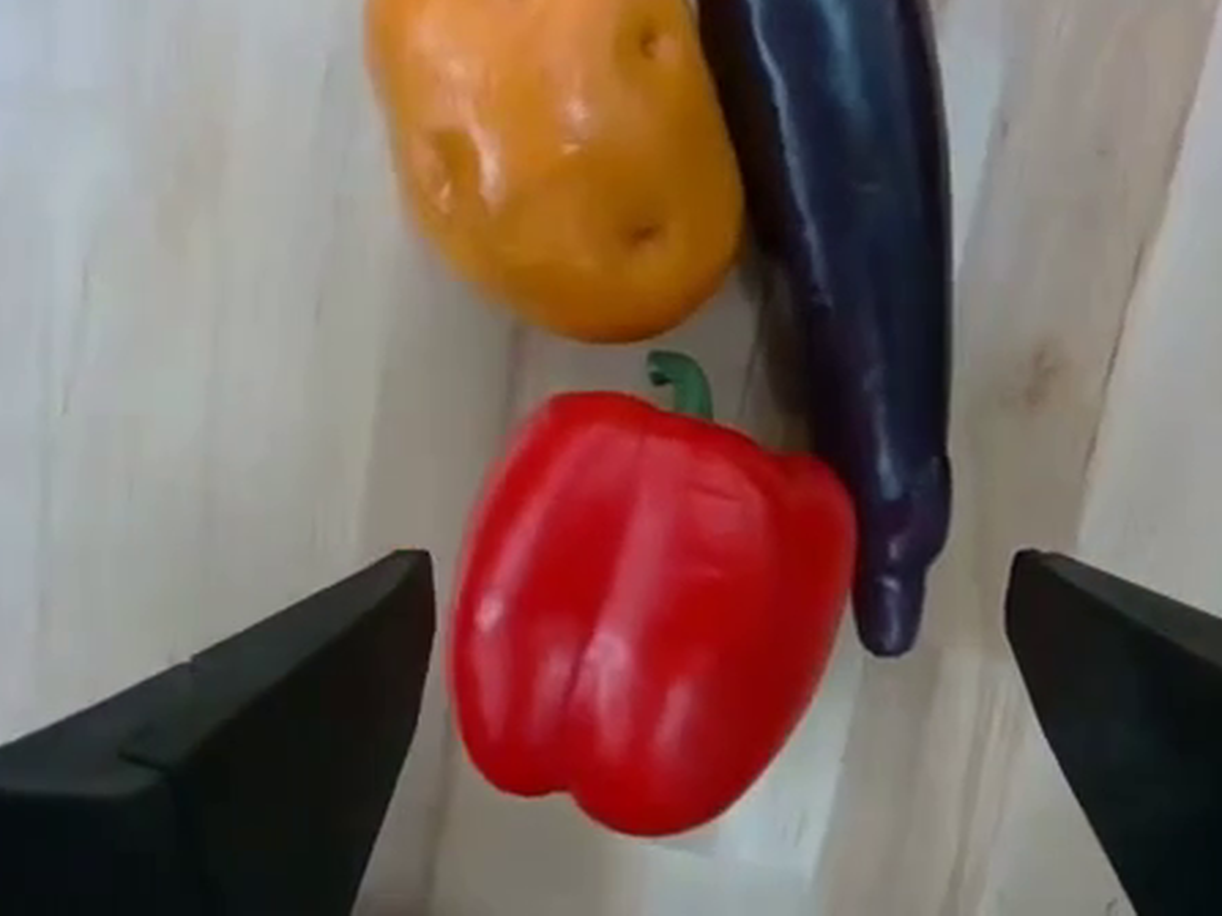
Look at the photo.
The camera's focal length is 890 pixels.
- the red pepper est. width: 6.3cm
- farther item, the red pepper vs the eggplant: the eggplant
